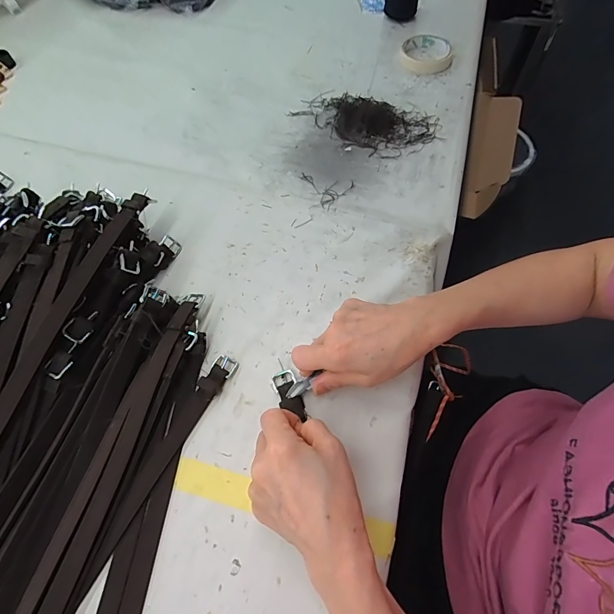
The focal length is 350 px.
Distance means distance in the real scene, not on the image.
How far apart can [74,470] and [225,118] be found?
0.479 metres

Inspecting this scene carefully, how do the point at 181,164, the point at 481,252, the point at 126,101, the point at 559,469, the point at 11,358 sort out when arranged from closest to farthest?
the point at 559,469, the point at 11,358, the point at 181,164, the point at 126,101, the point at 481,252

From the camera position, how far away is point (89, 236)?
0.349m

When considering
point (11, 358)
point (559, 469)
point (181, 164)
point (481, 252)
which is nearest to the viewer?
point (559, 469)

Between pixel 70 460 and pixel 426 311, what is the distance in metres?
0.322

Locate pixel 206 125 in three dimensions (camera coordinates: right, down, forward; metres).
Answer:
(-0.149, -0.272, 0.520)

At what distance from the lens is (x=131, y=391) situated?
32.0 centimetres

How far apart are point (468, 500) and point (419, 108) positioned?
1.703 feet

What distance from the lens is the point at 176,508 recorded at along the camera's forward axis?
0.297m

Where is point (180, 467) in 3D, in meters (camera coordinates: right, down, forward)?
(-0.108, 0.137, 0.312)

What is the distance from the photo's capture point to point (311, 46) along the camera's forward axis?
2.019 ft

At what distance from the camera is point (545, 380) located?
45.9 centimetres

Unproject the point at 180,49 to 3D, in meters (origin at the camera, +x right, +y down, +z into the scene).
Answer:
(-0.219, -0.445, 0.597)

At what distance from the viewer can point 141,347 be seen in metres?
0.325

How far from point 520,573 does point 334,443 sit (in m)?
0.185

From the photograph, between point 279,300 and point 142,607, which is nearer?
point 142,607

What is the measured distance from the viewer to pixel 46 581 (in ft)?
0.896

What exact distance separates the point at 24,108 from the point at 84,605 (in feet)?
2.186

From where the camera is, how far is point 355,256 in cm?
40.0

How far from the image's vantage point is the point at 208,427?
12.88 inches

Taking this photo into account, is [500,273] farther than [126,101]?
No

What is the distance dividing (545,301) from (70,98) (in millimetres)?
749

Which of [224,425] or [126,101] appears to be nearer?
[224,425]
